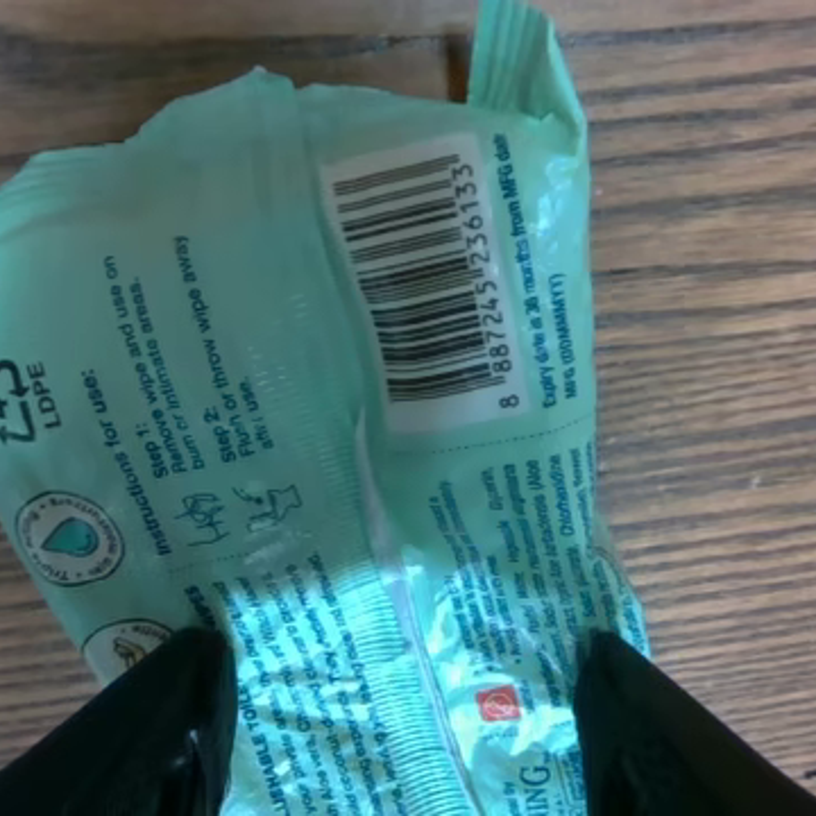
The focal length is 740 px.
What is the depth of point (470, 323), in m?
0.08
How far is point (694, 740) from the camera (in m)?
0.07
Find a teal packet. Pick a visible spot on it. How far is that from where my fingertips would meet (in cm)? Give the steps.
Where the fingertips would meet: at (387, 670), depth ≈ 9.5 cm
Teal packet: at (243, 327), depth ≈ 7.8 cm
Forward = object depth - fingertip depth = 7.8 - 9.5 = -1.7 cm
Right of the fingertips ≈ -1.5 cm
Down from the fingertips ≈ -4.2 cm
Straight-line distance = √(forward² + right² + down²) = √((-1.7)² + (-1.5)² + (-4.2)²) = 4.8 cm
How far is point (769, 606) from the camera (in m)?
0.13
